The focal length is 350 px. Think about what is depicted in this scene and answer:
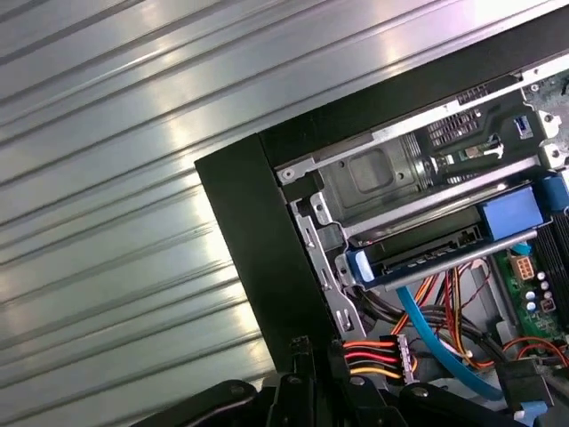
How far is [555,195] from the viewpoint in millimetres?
177

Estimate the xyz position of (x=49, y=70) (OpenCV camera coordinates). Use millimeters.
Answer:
(-244, -153, 361)

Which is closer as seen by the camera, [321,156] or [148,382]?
[321,156]

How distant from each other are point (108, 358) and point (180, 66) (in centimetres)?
31.6

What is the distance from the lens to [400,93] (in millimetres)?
168

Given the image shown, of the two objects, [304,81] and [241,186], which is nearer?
[241,186]

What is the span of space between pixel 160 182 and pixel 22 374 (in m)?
0.263

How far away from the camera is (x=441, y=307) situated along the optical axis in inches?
11.58

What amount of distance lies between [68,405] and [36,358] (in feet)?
0.201

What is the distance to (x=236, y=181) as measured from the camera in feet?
0.582

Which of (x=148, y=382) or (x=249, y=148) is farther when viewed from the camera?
(x=148, y=382)

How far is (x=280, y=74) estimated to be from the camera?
0.346 meters

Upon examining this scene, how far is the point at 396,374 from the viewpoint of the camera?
178 mm

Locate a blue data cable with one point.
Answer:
[428, 336]

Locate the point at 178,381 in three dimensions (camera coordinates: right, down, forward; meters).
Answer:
(-0.112, 0.172, 0.368)

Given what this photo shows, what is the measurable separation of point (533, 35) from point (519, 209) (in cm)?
8.4

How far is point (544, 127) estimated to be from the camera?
17.8 cm

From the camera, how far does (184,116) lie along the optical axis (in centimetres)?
35.5
